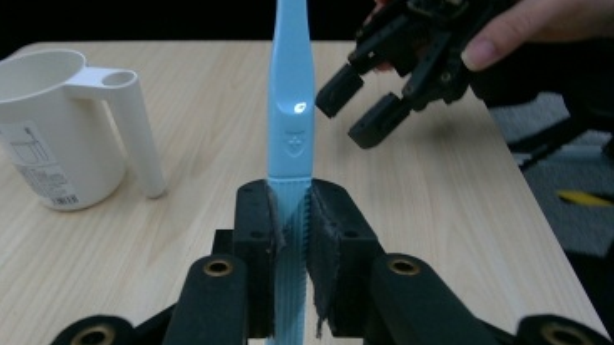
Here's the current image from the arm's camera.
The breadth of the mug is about 9.2 centimeters.
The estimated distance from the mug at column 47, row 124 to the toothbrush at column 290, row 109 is 19.6 centimeters.
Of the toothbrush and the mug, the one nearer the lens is the toothbrush.
